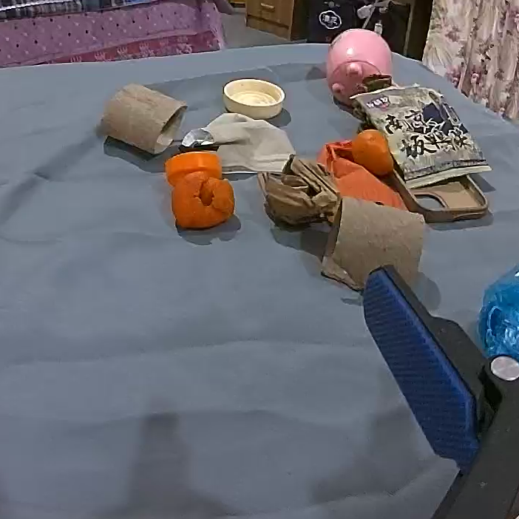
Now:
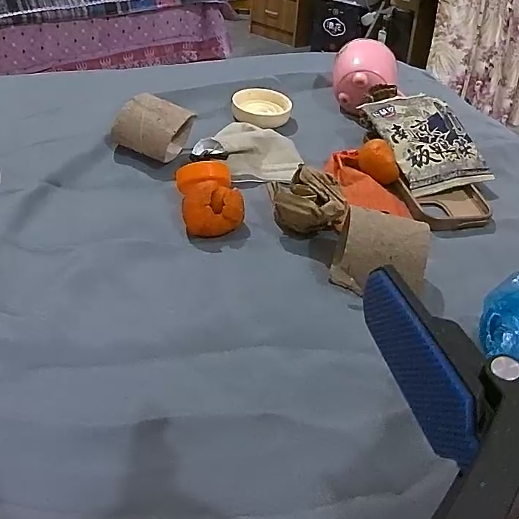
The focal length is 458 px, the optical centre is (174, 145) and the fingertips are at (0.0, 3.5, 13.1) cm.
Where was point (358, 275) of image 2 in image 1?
[351, 268]
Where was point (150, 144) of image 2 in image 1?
[140, 135]
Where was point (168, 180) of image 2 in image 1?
[157, 171]
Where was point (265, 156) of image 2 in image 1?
[256, 147]
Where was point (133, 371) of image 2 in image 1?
[119, 365]
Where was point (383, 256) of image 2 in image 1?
[377, 248]
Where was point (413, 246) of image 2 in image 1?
[408, 238]
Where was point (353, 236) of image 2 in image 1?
[345, 228]
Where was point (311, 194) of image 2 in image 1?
[302, 184]
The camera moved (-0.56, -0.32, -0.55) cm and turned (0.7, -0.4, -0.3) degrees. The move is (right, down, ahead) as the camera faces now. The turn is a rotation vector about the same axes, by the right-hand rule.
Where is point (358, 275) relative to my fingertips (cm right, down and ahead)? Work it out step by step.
Match in image 1: (351, 268)
Lens distortion: too large to triangulate
Depth ~ 24.9 cm
Right of the camera ~ 10.9 cm
Down from the camera ~ 7.7 cm
From the fingertips = (right, down, depth) - fingertips = (10.9, 7.7, 24.9) - (0.0, 3.5, 13.1) = (10.9, 4.2, 11.8) cm
Is that point where the fingertips would close? no
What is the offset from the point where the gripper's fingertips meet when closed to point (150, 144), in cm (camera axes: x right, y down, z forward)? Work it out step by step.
Match in image 1: (140, 135)
Lens distortion: small
Corrected for the turn = (140, 135) rotated by (-0.7, 0.4, 0.3) degrees = (143, 140)
Parallax in x = 143 - 150 = -7 px, too small to triangulate
Depth ~ 37.7 cm
Right of the camera = (x - centre x) * depth / focal length = (150 - 174) * 37.7 / 458 = -2.0 cm
Down from the camera = (y - centre y) * depth / focal length = (144 - 145) * 37.7 / 458 = -0.1 cm
From the fingertips = (right, down, depth) - fingertips = (-2.0, -0.1, 37.7) - (0.0, 3.5, 13.1) = (-2.0, -3.6, 24.6) cm
Is that point where the fingertips would close? no
